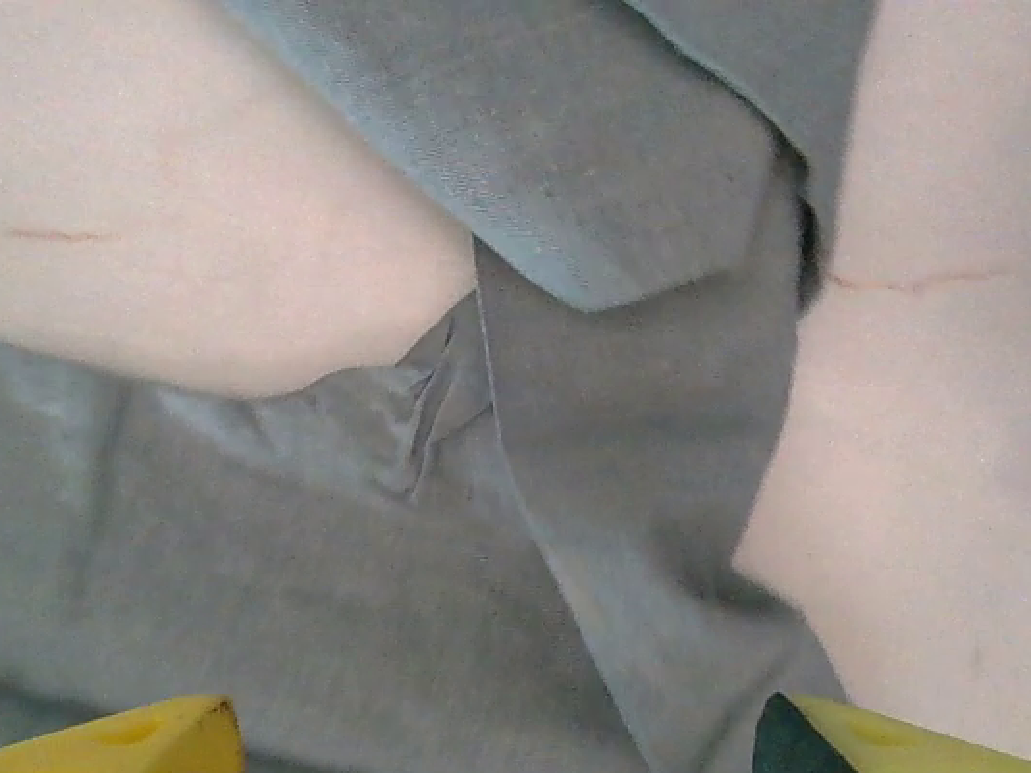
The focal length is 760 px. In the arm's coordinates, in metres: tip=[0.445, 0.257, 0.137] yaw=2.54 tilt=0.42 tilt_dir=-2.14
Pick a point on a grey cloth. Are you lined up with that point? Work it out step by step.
Grey cloth: pixel (446, 563)
Spot straight below the gripper: (505, 573)
Gap right in the image: about -0.015 m
Gap up in the image: about 0.003 m
Image right, in the arm's axes = (cos(yaw), sin(yaw)) = (cos(2.54), sin(2.54)) = (-0.824, 0.566)
Image up, in the arm's axes = (-sin(yaw), cos(yaw)) = (-0.566, -0.824)
Move = gap right * image right + gap up * image up = -0.015 * (-0.824, 0.566) + 0.003 * (-0.566, -0.824) = (0.011, -0.011) m
New position = tip + move = (0.445, 0.257) + (0.011, -0.011) = (0.456, 0.246) m
Length of the move = sqrt(0.011^2 + (-0.011)^2) = 0.016 m
Lined up (within 0.02 m)? 0.016 < 0.02, so yes
